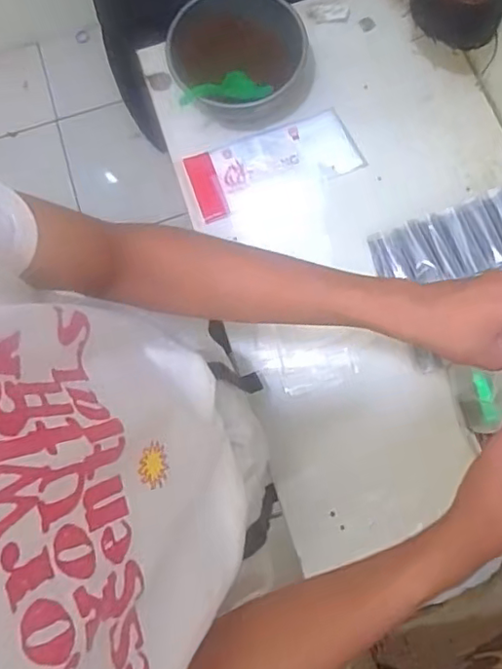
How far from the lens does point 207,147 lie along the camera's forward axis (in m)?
0.84

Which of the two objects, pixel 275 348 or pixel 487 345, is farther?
pixel 275 348

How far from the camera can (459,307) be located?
1.441 ft

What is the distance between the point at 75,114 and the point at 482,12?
128.8cm

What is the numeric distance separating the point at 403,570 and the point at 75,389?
26.8 centimetres

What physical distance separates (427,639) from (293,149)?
3.248ft

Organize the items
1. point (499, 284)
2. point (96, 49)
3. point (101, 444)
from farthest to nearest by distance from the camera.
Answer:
1. point (96, 49)
2. point (499, 284)
3. point (101, 444)

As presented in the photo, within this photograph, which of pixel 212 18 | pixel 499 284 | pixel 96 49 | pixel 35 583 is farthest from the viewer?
pixel 96 49

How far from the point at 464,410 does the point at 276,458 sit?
256 millimetres

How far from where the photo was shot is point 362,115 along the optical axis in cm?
83.5

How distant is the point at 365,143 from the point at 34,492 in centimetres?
68.8

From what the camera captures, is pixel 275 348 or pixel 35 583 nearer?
pixel 35 583

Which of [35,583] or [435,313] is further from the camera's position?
[435,313]

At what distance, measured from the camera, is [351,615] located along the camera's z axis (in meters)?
0.45

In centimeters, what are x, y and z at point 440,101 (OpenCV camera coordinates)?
(30.2, -37.3, 83.6)

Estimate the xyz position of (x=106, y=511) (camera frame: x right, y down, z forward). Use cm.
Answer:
(-7.9, 9.5, 36.7)

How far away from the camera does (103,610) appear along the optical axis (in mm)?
340

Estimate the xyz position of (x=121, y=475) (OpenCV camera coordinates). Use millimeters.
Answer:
(-75, 80, 385)

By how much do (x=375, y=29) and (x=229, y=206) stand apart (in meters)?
0.39

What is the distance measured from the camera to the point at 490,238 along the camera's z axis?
2.419 ft

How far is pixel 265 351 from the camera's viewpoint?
80.2 cm

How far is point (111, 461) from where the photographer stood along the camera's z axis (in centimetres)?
37.1

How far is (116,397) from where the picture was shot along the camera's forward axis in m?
0.40
